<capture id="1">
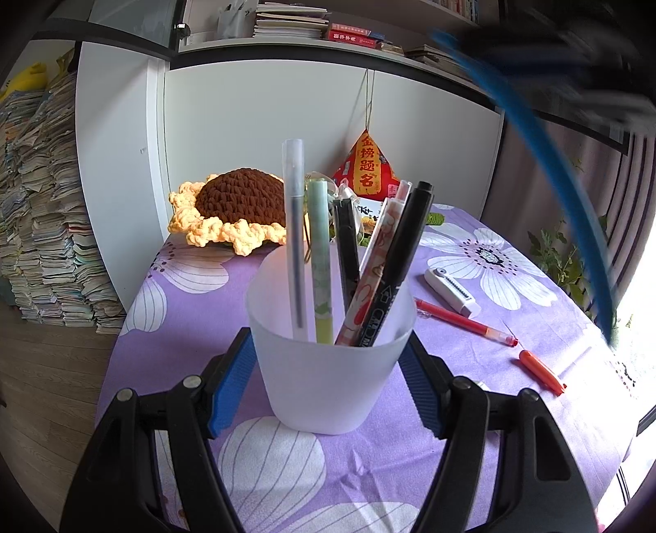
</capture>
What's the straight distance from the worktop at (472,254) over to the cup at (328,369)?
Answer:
About 13.7 in
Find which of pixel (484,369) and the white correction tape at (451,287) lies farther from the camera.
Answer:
The white correction tape at (451,287)
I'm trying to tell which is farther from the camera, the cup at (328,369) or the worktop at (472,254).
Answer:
The worktop
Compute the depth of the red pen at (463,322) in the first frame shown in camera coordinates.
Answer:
About 8.5 in
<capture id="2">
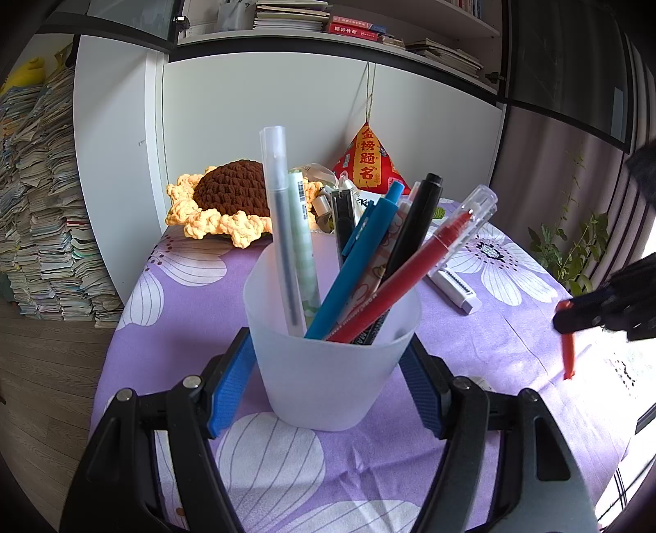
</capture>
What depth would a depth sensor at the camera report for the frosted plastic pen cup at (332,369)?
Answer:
About 3.3 in
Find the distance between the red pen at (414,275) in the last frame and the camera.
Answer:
About 3.6 in
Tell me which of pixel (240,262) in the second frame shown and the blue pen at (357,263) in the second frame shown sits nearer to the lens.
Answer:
The blue pen at (357,263) in the second frame shown
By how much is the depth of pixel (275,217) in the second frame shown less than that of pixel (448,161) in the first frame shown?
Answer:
23.3 in
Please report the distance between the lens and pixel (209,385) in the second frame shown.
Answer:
About 2.9 in
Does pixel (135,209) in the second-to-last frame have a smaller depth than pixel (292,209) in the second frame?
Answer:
No
